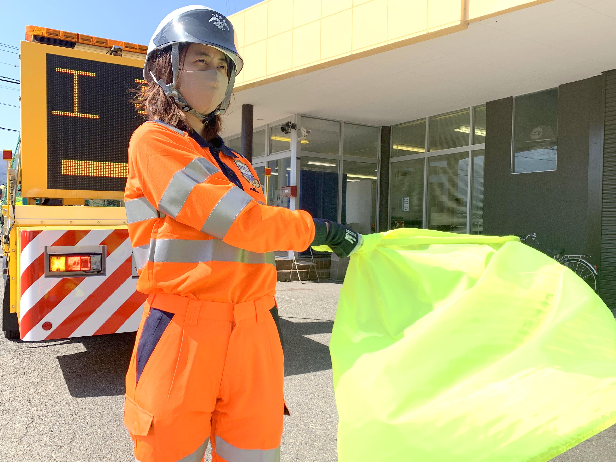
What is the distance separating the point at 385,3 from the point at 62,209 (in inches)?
283

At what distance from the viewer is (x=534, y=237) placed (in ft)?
33.9

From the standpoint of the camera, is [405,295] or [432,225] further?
[432,225]

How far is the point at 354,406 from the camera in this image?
1699 millimetres

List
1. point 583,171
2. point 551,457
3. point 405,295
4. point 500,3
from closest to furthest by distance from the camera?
point 551,457, point 405,295, point 500,3, point 583,171

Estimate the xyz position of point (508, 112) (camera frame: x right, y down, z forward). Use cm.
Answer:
(483, -285, 1148)

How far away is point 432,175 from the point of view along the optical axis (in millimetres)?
13939

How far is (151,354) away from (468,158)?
12.5 meters

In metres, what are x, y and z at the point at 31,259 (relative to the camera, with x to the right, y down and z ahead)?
(-2.12, 0.22, 3.70)

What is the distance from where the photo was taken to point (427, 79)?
34.4ft

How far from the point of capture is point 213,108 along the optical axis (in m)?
1.81

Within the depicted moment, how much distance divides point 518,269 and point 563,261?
861cm

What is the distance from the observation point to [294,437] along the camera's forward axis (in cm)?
332

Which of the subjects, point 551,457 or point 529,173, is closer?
point 551,457

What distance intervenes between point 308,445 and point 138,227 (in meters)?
2.23

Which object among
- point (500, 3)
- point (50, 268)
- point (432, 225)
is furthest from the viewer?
point (432, 225)

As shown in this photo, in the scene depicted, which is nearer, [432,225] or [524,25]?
[524,25]

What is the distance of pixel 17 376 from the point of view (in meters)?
4.48

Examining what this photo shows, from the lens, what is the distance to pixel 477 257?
84.8 inches

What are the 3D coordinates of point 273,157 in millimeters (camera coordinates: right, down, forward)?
(-1093, -2320, 15223)

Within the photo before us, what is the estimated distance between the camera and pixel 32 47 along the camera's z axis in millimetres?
3983

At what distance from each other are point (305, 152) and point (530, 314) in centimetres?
1277

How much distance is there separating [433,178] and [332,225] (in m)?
12.8
